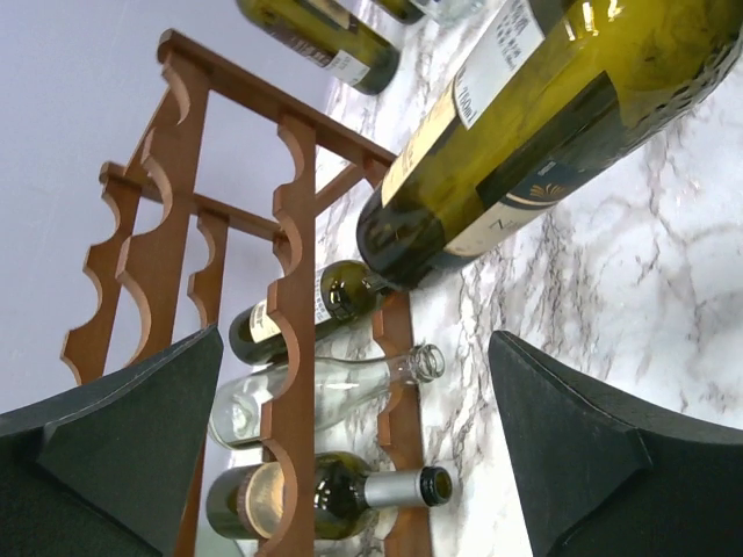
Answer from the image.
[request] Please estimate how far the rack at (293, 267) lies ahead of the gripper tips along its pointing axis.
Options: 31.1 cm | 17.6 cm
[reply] 17.6 cm
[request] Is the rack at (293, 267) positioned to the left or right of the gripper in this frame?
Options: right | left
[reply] left
